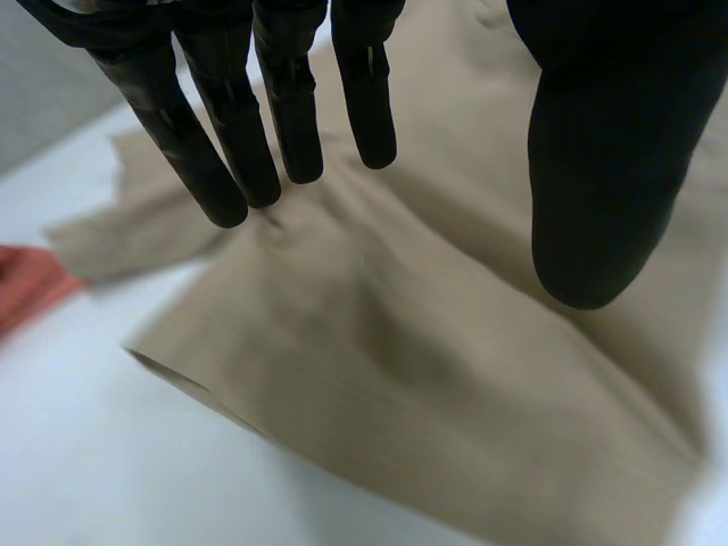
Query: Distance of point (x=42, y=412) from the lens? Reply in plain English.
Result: Estimated at 0.269 m.
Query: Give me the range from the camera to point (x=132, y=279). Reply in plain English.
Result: Maybe 0.331 m.
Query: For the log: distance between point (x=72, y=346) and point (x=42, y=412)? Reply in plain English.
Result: Straight line: 0.047 m.
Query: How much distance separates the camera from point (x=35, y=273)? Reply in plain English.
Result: About 0.343 m from the camera.
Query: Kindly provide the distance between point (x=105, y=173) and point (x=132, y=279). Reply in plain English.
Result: I'd say 0.234 m.
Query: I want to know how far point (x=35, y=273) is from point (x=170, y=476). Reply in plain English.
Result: It comes to 0.218 m.
